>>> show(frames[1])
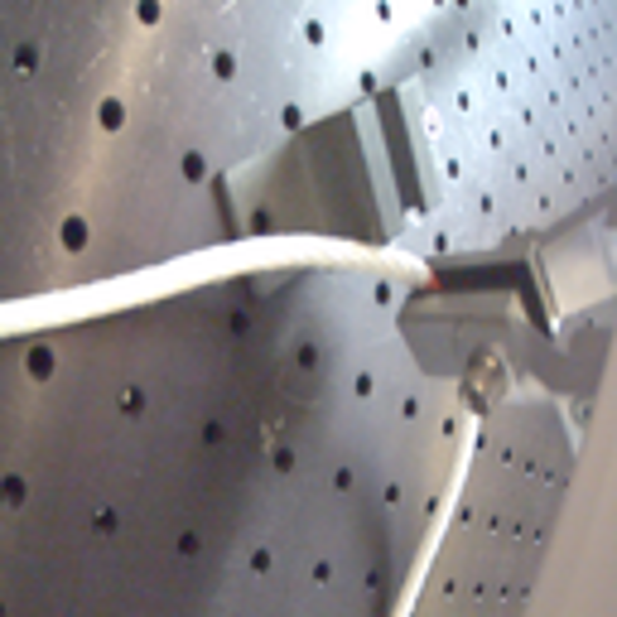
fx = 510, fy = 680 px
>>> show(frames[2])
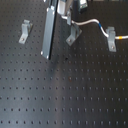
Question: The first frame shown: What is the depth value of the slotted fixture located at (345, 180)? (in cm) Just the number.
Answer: 13.7

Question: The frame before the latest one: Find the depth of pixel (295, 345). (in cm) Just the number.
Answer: 14.8

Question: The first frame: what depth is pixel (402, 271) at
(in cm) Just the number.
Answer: 13.5

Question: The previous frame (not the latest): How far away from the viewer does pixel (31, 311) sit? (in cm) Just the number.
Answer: 10.1

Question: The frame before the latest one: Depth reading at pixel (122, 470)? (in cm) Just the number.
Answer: 11.8

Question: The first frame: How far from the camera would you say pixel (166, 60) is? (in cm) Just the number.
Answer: 12.2

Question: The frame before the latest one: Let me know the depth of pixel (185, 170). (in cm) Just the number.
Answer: 14.8

